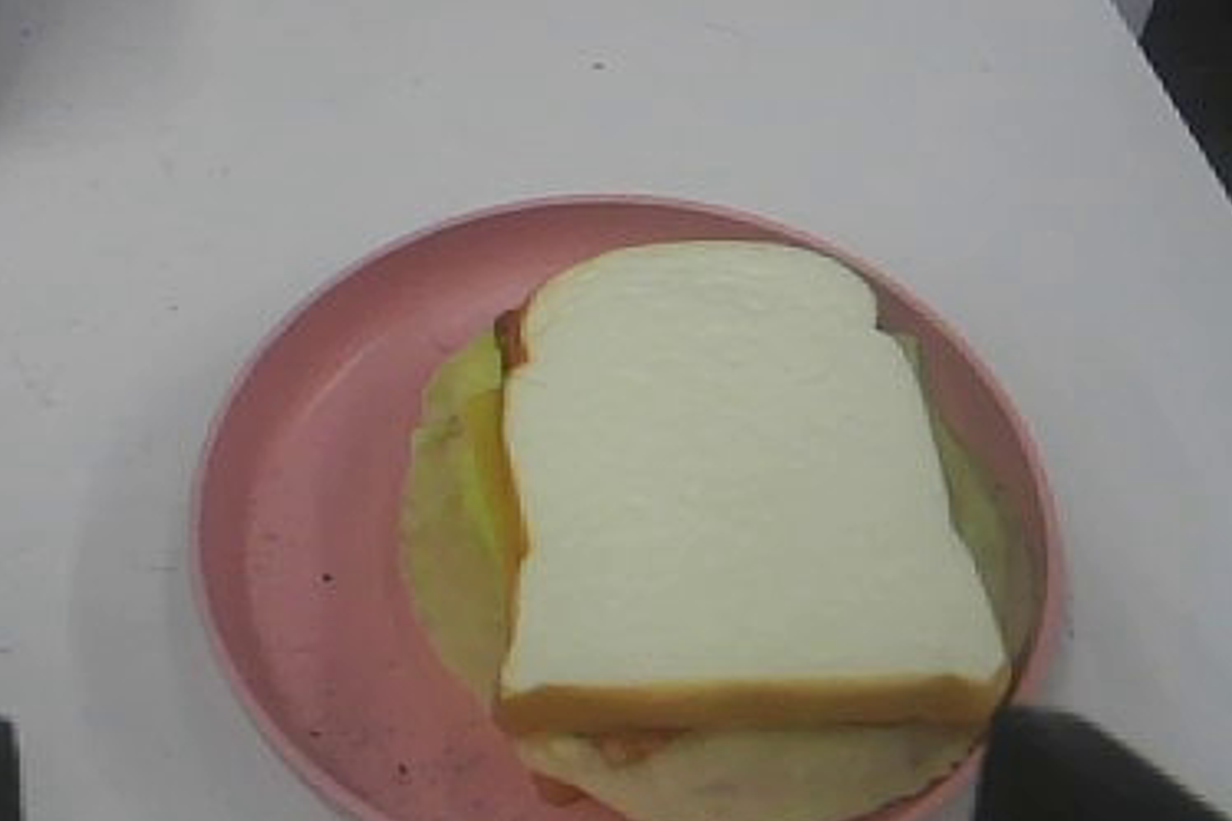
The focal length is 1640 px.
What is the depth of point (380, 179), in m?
0.521
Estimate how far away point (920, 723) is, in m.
0.362
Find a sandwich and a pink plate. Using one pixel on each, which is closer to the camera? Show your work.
Sandwich: pixel (696, 568), depth ≈ 36.6 cm
Pink plate: pixel (321, 647), depth ≈ 40.4 cm
Comparison: 36.6 < 40.4
Closer to the camera: sandwich
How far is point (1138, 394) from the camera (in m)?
0.460
